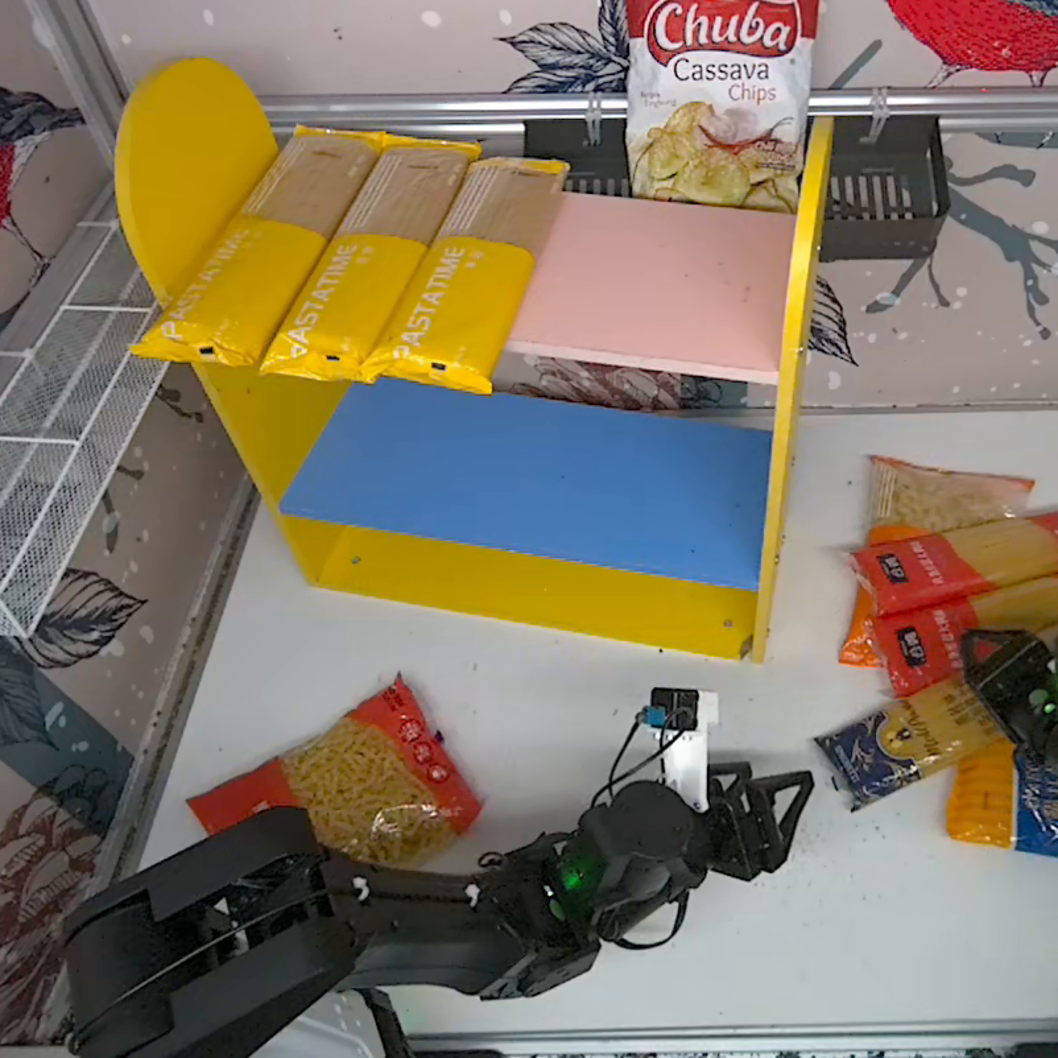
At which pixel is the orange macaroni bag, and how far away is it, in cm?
(905, 497), 108.7 cm
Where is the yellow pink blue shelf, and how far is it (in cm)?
(627, 468), 98.7 cm
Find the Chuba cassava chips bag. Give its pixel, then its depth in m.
(720, 40), 0.858 m
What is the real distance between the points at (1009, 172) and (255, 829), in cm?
95.2
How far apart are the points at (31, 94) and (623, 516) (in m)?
0.648
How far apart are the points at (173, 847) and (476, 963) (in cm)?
46.9
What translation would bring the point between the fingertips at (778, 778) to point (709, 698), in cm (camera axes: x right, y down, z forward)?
-6.1, -8.1, -6.0
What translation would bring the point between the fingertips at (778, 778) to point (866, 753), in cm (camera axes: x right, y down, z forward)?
9.1, 0.3, 9.0
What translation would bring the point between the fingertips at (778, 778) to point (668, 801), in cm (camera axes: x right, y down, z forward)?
-9.2, -3.2, -15.8
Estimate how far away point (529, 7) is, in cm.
90.5
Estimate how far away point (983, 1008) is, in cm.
79.1
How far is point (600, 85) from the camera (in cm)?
96.6
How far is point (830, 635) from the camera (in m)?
1.017
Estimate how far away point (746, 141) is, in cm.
88.7
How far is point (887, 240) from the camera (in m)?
0.945
